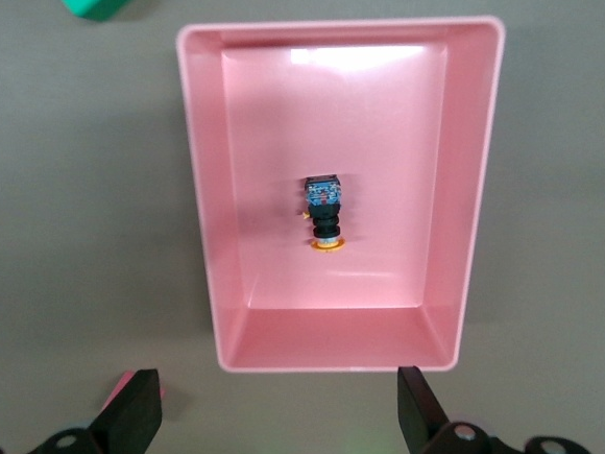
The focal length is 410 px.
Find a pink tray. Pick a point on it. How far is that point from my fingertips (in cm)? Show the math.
Where the fingertips would meet: pixel (279, 374), depth ≈ 16.4 cm
Pink tray: pixel (381, 104), depth ≈ 40.5 cm
Ahead = object depth − fingertip depth = 40.5 − 16.4 = 24.1 cm
Right of the fingertips ≈ 8.7 cm
Down from the fingertips ≈ -18.3 cm
Total distance = √(ahead² + right² + down²) = √(24.1² + 8.7² + (-18.3)²) = 31.5 cm
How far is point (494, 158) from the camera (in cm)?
42.4
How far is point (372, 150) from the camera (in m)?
0.424
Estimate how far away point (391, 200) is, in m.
0.444
